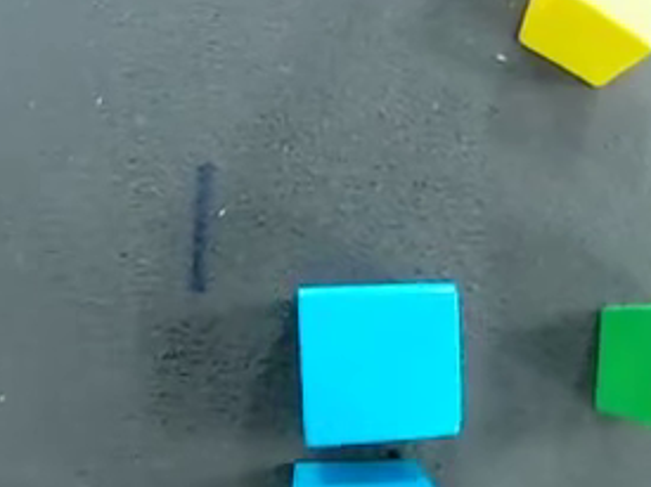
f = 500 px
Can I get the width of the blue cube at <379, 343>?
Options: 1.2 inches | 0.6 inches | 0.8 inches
1.2 inches

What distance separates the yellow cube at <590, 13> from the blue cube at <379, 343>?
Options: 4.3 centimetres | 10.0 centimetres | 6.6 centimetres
10.0 centimetres

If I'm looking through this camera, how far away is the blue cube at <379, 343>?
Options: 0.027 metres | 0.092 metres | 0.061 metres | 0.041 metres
0.092 metres

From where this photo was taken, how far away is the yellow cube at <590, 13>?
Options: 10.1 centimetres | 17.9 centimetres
10.1 centimetres

